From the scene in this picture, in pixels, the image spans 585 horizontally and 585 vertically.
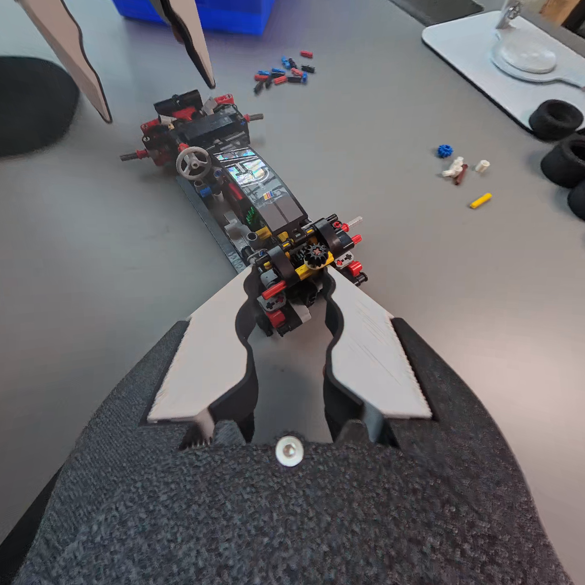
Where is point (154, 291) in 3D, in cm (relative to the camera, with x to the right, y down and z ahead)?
(-10.2, -0.1, 18.3)

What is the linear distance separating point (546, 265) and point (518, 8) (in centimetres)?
35.6

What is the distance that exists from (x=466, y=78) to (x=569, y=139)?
0.141 m

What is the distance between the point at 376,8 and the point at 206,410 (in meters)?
0.538

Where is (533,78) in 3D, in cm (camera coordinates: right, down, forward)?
(27.6, -24.6, 28.2)

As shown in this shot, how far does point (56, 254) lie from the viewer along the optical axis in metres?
0.191

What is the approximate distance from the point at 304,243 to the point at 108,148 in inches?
9.03

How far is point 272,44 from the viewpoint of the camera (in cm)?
30.9

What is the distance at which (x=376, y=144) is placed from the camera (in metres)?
0.248

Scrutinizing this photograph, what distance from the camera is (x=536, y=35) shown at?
1.062ft

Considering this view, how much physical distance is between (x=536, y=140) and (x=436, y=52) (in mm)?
172

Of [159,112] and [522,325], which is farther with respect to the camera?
[159,112]

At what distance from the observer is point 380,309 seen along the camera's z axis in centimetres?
9.9

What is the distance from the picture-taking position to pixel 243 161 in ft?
0.528

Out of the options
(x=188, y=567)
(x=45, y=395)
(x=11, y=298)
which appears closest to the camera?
(x=188, y=567)

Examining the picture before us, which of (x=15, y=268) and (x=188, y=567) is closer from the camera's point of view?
(x=188, y=567)

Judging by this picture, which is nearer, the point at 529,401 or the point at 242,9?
the point at 529,401

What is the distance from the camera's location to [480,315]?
183 mm

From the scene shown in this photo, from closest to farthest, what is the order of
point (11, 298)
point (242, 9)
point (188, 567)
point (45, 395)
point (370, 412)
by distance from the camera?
point (188, 567), point (370, 412), point (45, 395), point (11, 298), point (242, 9)

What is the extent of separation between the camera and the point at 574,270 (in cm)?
20.0

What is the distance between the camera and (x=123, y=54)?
0.955ft

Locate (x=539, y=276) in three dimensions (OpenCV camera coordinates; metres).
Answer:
(0.198, -0.013, 0.197)

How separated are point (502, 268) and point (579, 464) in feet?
0.438
